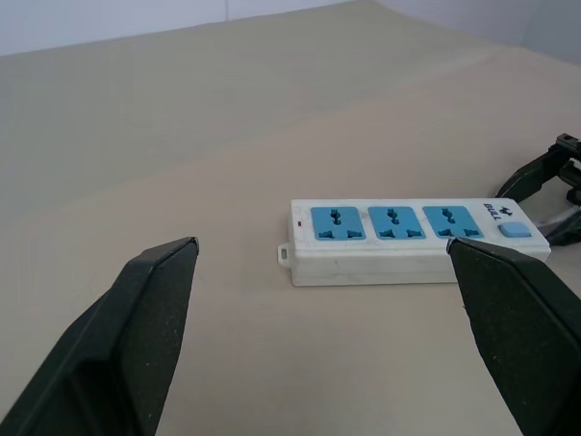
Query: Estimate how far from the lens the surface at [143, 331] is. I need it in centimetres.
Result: 6.6 cm.
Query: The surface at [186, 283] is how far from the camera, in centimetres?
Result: 9.3 cm.
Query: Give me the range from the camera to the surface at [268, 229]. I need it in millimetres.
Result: 288 mm.
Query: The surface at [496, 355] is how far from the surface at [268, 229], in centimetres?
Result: 21.7 cm.
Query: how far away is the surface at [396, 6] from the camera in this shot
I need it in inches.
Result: 32.3 in.
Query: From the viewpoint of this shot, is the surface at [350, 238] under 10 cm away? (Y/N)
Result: N.
